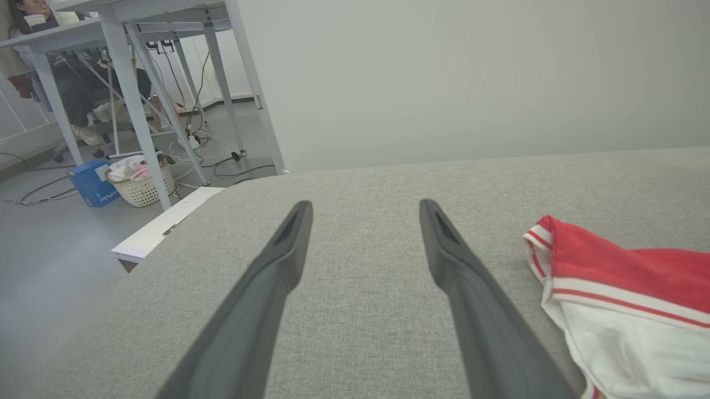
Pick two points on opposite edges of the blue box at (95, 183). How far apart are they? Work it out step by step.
Actual span ≈ 21.4 cm
Opposite edges: (85, 163), (105, 204)
Span in the image = √((105 - 85)² + (204 - 163)²) = 46 px
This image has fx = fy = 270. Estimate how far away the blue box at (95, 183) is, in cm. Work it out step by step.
Depth = focal length · actual span / span in the image = 270 · 21.4 / 46 = 125.6 cm
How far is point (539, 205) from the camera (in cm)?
30.7
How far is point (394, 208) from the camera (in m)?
0.341
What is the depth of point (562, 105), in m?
0.566
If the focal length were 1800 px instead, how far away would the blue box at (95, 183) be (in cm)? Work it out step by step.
Depth = focal length · actual span / span in the image = 1800 · 21.4 / 46 = 837.4 cm
